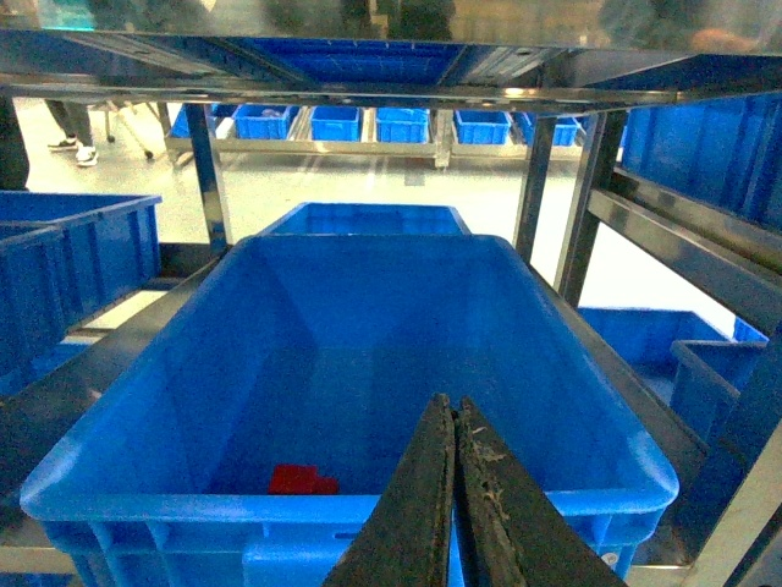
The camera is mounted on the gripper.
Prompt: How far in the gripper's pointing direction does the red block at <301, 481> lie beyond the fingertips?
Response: about 0.190 m

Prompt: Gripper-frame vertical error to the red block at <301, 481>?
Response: down 0.247 m

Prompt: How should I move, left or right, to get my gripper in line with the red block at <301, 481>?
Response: left

